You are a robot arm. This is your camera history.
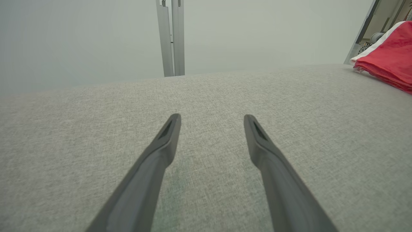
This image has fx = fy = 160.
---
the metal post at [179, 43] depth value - 52.5cm.
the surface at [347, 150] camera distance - 13.6cm.
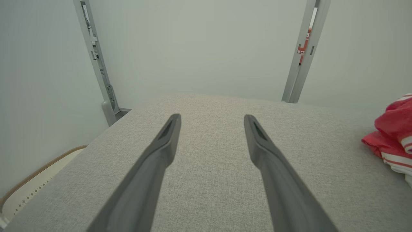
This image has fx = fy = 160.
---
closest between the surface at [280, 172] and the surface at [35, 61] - The surface at [280, 172].
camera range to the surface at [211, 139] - 30.9cm.
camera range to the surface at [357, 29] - 55.8cm.
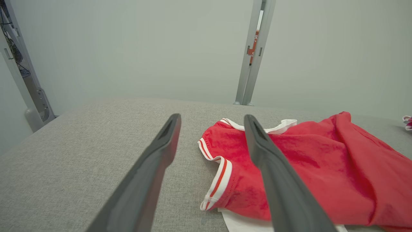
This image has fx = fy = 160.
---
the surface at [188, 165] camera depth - 24.2cm.
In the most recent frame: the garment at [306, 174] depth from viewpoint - 21.6cm.
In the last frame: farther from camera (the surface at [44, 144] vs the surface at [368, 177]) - The surface at [44, 144].
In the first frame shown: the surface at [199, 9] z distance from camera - 48.8cm.
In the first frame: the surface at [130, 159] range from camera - 11.6cm.
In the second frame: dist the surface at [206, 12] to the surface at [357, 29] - 58.5cm.
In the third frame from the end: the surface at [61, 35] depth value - 40.1cm.
